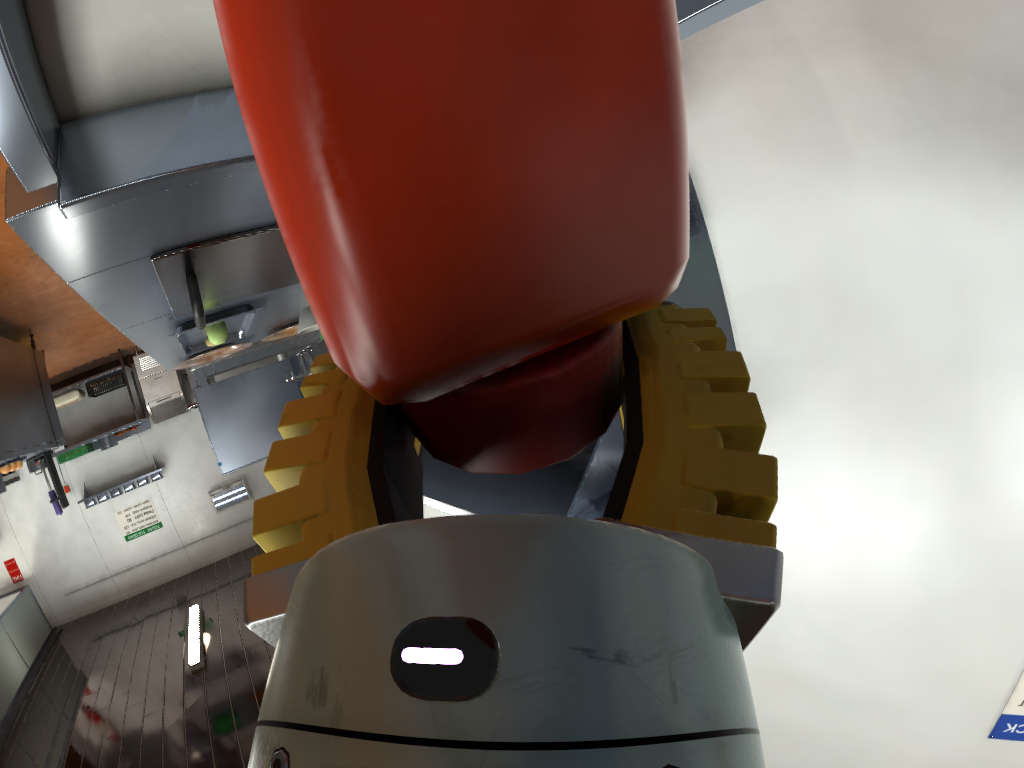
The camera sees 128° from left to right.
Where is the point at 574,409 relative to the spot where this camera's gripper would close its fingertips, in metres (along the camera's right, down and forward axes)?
(0.012, 0.004, -0.029)

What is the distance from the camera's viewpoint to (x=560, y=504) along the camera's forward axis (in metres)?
0.68

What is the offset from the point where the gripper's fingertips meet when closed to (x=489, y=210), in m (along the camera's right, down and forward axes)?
(-0.004, -0.024, -0.060)

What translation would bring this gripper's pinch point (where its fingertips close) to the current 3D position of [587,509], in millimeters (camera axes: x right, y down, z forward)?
(109, 181, 521)

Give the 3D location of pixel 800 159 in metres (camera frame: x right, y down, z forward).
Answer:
(0.338, -0.263, 0.418)

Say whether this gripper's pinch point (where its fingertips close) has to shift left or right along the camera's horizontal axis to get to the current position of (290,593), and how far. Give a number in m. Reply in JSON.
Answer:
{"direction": "left", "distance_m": 0.033}

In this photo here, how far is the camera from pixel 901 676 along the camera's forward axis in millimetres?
434

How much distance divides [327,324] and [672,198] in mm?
60

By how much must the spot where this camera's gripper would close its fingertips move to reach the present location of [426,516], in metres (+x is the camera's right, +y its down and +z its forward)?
(-0.329, 0.508, 1.570)

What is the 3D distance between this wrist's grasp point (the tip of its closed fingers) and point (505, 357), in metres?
0.04

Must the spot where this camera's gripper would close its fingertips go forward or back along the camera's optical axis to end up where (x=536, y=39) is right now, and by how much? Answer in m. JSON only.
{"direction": "back", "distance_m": 0.070}

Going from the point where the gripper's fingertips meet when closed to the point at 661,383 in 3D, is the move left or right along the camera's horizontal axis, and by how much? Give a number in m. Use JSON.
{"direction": "right", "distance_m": 0.028}

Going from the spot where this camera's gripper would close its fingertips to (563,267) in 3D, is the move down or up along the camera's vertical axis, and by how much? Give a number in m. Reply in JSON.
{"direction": "up", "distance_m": 0.019}

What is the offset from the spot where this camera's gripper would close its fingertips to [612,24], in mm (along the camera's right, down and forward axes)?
(14, -52, -68)

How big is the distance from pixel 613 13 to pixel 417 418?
83mm

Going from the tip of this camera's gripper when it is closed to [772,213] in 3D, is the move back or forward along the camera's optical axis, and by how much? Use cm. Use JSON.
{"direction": "forward", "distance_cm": 35.3}

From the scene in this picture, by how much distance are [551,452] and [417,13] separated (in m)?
0.08

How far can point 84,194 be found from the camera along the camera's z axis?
0.11m

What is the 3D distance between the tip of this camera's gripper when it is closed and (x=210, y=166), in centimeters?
15.9

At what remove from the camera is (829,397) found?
483 millimetres
